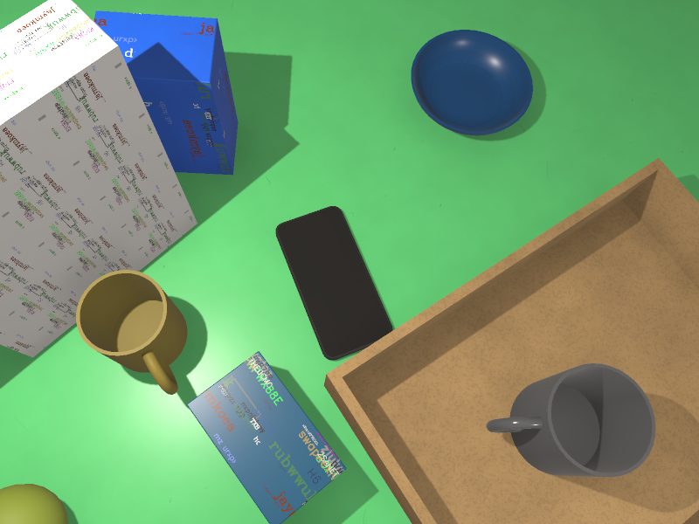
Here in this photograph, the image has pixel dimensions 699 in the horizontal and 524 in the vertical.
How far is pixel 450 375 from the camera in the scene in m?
0.585

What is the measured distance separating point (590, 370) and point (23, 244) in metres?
0.468

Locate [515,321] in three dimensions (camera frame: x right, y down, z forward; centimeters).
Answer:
(17.1, 6.1, 60.8)

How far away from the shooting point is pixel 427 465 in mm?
556

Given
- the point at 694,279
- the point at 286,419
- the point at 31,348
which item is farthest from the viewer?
the point at 694,279

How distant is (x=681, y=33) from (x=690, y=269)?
0.327m

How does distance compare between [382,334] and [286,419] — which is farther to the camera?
[382,334]

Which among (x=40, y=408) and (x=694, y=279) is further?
(x=694, y=279)

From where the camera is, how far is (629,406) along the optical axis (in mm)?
518

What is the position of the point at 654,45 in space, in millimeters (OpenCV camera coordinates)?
(381, -271, 742)

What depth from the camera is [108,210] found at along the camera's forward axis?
480 mm

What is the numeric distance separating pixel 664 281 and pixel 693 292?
0.032 m

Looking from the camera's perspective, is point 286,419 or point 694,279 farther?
point 694,279

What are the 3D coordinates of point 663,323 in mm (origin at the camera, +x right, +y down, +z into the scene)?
(328, 64, 618)

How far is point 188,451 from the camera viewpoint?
21.58 inches

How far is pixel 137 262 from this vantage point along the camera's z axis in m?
0.584

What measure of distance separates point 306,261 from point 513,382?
0.786 feet

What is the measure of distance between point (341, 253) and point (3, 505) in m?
0.362

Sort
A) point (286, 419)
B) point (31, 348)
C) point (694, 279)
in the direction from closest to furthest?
point (286, 419) → point (31, 348) → point (694, 279)

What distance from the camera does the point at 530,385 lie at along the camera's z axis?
0.573 meters

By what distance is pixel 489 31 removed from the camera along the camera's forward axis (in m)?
0.731

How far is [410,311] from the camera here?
1.991 ft

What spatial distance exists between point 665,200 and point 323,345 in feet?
1.245
